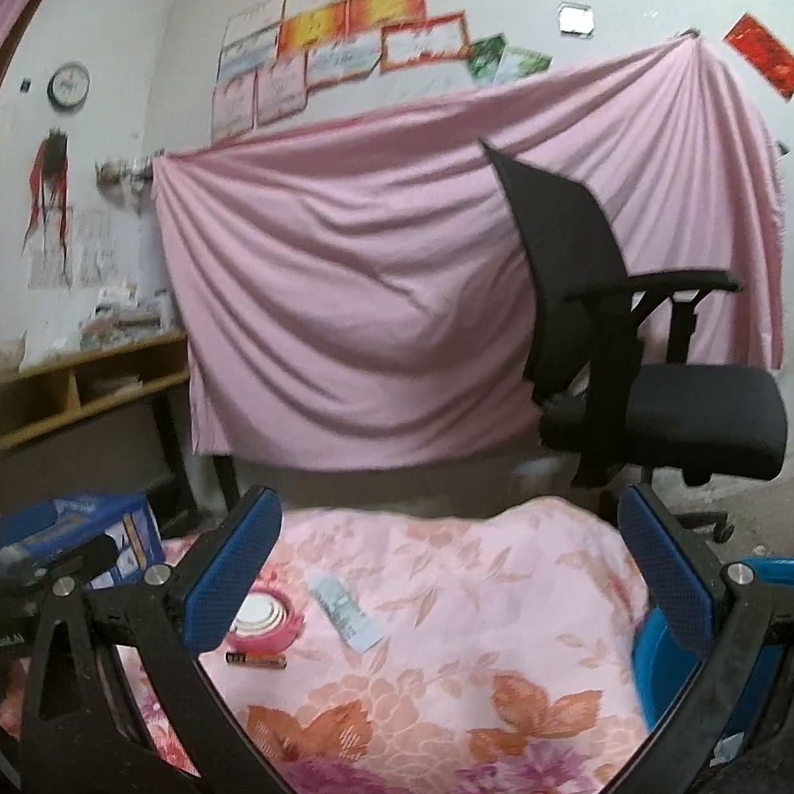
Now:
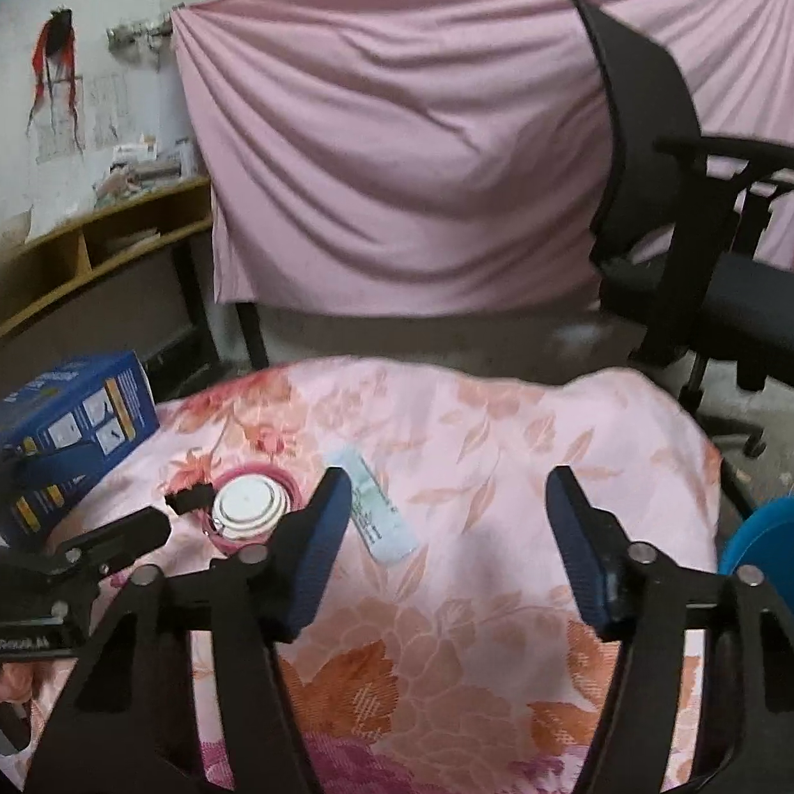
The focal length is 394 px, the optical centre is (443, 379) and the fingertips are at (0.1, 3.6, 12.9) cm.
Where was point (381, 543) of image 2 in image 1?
[355, 637]
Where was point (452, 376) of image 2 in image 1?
[403, 519]
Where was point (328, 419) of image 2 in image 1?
[310, 555]
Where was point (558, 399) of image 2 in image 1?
[483, 528]
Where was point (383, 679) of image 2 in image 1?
[361, 723]
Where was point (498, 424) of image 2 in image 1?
[438, 551]
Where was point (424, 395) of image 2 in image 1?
[382, 534]
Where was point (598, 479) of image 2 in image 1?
[513, 581]
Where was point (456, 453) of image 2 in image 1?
[408, 574]
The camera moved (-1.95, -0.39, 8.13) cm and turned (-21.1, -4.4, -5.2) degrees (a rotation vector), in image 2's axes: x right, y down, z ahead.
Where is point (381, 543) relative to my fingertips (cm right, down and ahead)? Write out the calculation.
Match in image 1: (355, 637)
Lens distortion: too large to triangulate
Depth by eye ≈ 17.5 cm
Right of the camera ≈ -3.0 cm
Down from the camera ≈ 7.9 cm
From the fingertips = (right, down, depth) - fingertips = (-3.0, 7.9, 17.5) - (0.1, 3.6, 12.9) = (-3.1, 4.3, 4.6) cm
Between the fingers? no
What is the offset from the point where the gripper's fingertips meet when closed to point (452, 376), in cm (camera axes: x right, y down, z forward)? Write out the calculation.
Match in image 1: (403, 519)
Lens distortion: too large to triangulate
Depth by eye ≈ 25.1 cm
Right of the camera = (x - centre x) × depth / focal length = (452 - 443) × 25.1 / 394 = 0.6 cm
Down from the camera = (y - centre y) × depth / focal length = (376 - 379) × 25.1 / 394 = -0.2 cm
From the fingertips = (right, down, depth) - fingertips = (0.6, -0.2, 25.1) - (0.1, 3.6, 12.9) = (0.5, -3.8, 12.2) cm
Between the fingers? no
